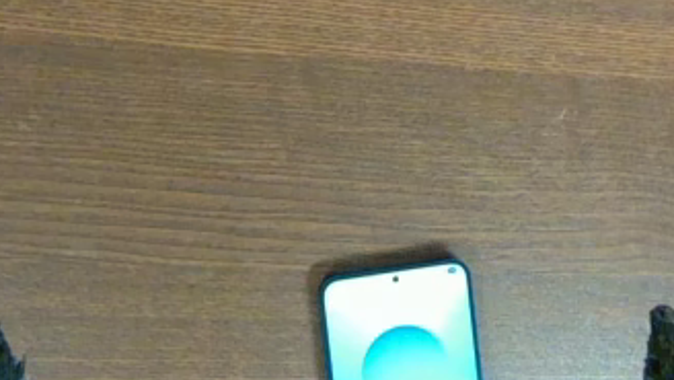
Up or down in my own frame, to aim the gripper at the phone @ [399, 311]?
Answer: Down.
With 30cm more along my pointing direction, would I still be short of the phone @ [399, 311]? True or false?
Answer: False.
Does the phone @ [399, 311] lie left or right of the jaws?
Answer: right
